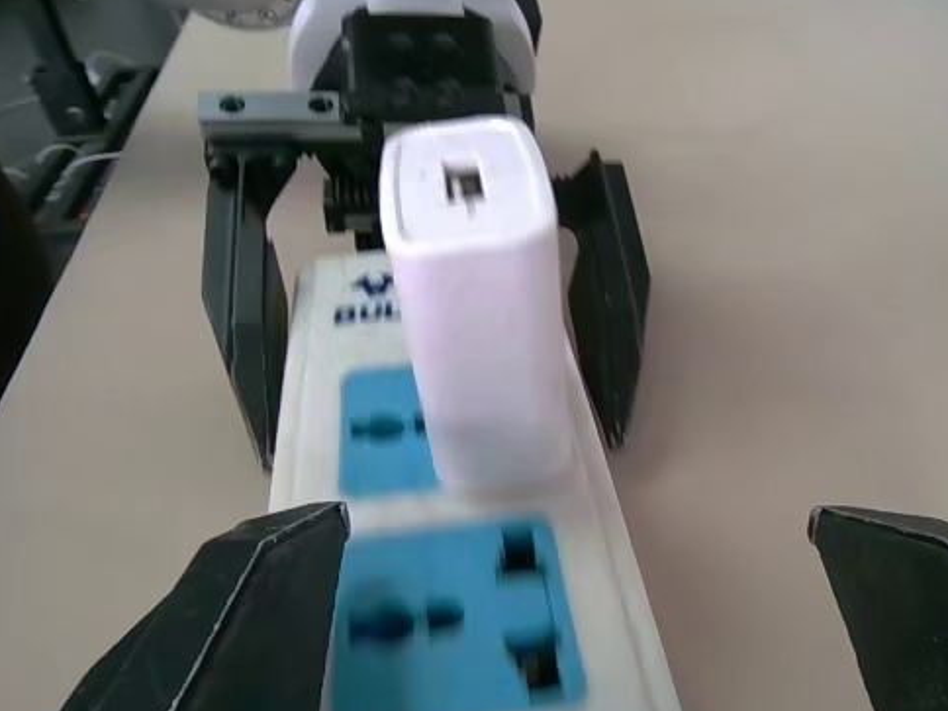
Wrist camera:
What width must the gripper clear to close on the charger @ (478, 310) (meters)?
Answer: About 0.023 m.
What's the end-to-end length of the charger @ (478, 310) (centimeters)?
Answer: Around 6.1 cm, longest side.
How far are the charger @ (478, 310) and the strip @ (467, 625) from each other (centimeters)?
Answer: 4.5 cm or so.
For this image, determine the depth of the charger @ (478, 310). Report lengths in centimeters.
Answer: Somewhere near 10.8 cm.
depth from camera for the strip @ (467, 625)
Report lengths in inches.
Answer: Looks like 4.5 in.
